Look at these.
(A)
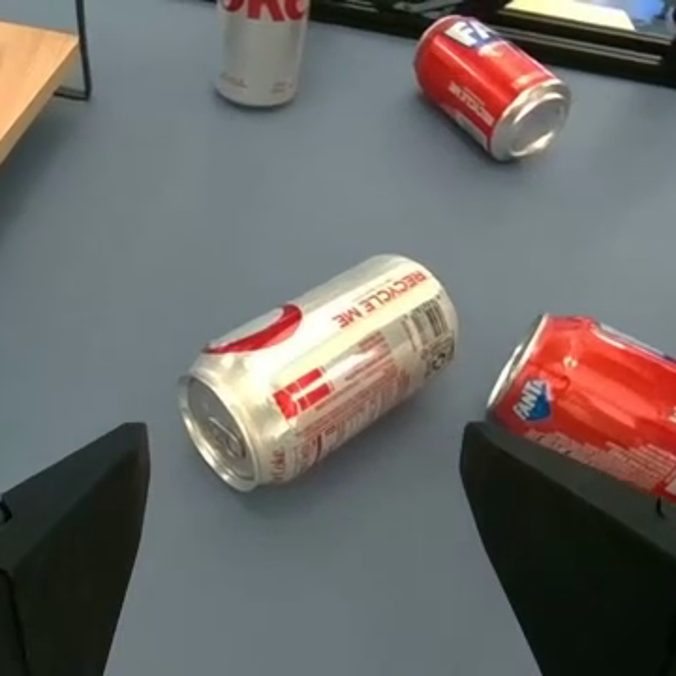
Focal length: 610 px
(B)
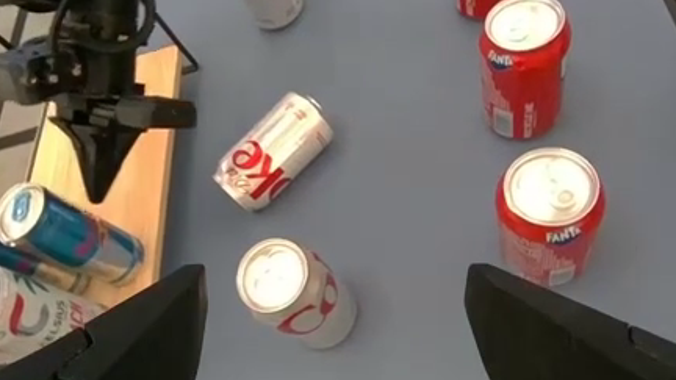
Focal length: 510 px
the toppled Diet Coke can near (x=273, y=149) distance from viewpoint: 0.479 m
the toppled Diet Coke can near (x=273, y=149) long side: 0.123 m
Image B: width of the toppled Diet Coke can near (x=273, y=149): 0.064 m
